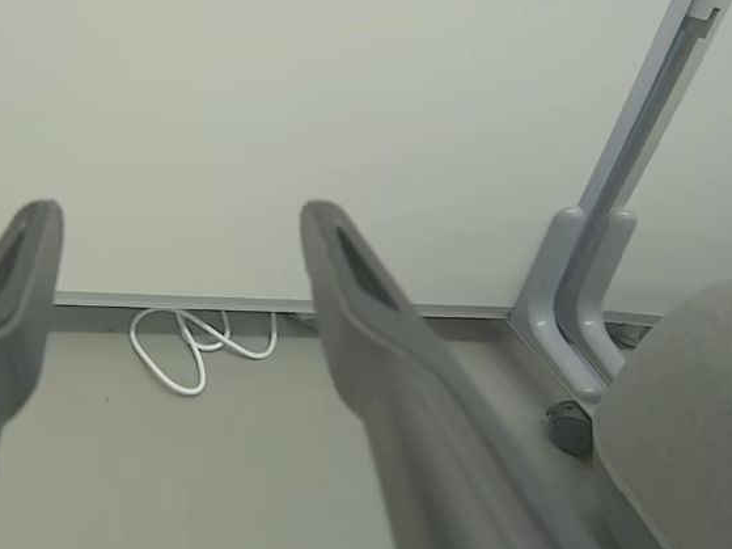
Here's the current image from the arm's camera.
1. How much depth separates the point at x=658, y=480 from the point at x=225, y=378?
157 millimetres
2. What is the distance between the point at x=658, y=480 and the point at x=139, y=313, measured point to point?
582 millimetres
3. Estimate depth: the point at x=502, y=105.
762 millimetres
